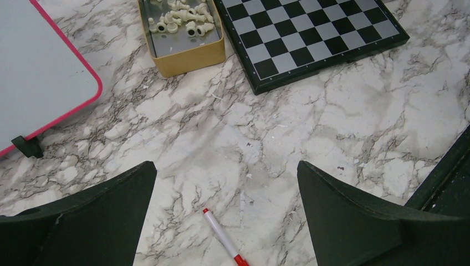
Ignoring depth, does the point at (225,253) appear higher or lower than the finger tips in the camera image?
Lower.
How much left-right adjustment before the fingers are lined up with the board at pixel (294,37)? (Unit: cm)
10.6 to the right
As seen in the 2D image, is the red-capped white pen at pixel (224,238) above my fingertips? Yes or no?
No.
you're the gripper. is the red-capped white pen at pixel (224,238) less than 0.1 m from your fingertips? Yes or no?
No.
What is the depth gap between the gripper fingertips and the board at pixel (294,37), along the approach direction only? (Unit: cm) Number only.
30.3
